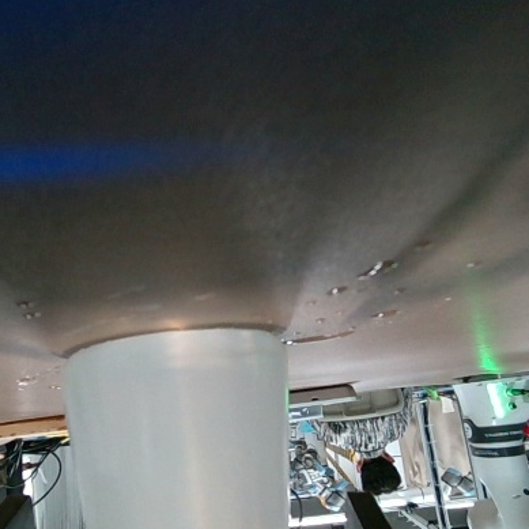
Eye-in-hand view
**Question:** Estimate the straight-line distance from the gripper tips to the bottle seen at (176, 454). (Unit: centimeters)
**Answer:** 3.4 centimeters

